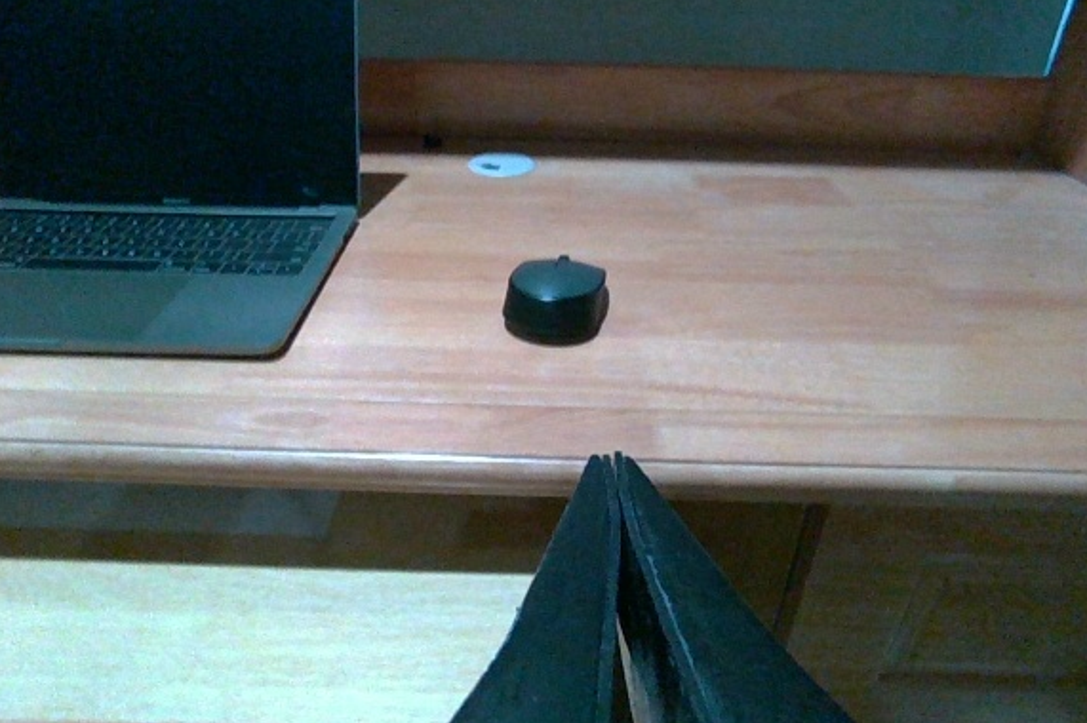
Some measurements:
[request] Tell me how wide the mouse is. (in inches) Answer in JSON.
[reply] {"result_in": 2.5}
